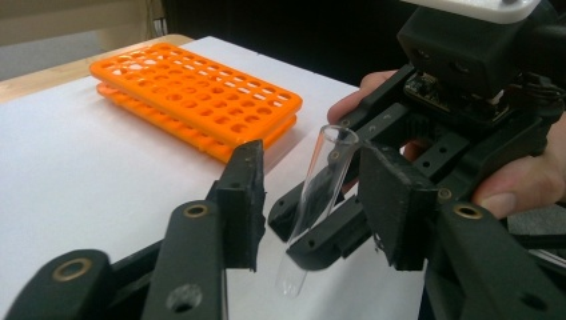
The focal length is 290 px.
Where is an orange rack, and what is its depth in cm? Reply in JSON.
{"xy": [215, 106], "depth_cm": 32.4}
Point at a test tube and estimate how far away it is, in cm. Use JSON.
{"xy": [331, 176], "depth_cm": 11.2}
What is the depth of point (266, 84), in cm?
36.8
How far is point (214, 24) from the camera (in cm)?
132.2
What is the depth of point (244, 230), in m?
0.077
